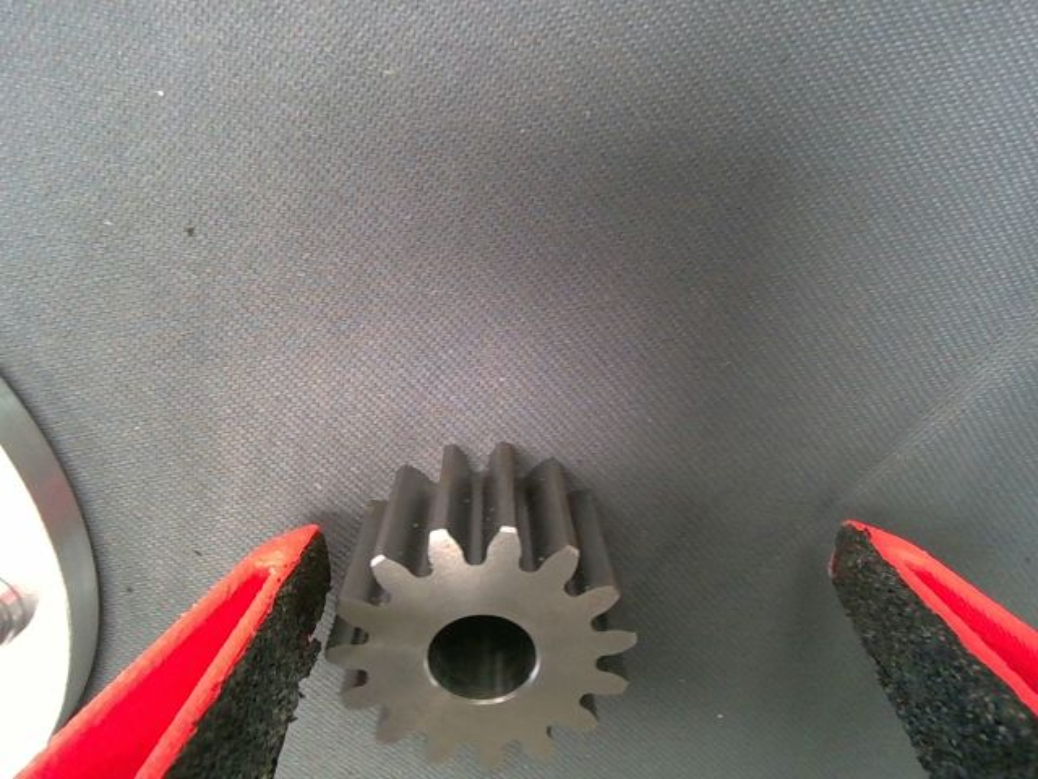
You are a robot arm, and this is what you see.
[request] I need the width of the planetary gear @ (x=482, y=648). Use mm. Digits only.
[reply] 38
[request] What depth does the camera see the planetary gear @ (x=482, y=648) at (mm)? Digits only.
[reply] 90
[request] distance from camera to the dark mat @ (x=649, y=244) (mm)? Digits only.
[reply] 90
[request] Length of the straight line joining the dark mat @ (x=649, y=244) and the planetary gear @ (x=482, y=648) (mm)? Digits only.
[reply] 63
